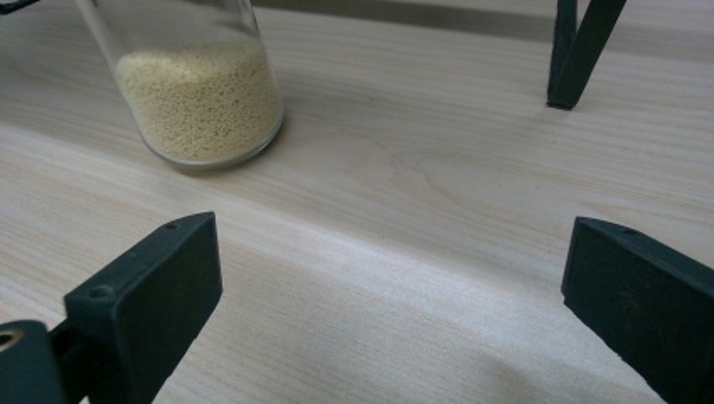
1. which one is more distant pixel 263,313 or pixel 266,238
pixel 266,238
2. which one is more distant pixel 484,243 or pixel 21,155
pixel 21,155
3. which one is more distant pixel 143,113 or pixel 389,111
pixel 389,111
4. Range to pixel 381,148? (Unit: centimeters) Number only.
19.8
5. How far is pixel 381,148 located from pixel 389,111? (Unit: centimeters) Number only.
3.5
6. Now find how far pixel 143,113 is from pixel 484,243. (Unit: centimeters) Number only.
16.4
7. how far apart pixel 263,313 and pixel 21,155
(Unit: centimeters) Number only.
18.5
